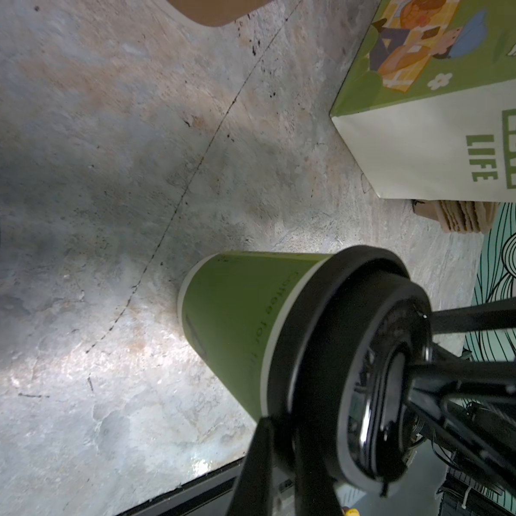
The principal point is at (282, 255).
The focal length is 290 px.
**vector from the fingertips to the black sip lid, camera axes (x right, y down, z forward), in centimetres?**
(2.3, -2.6, -1.1)

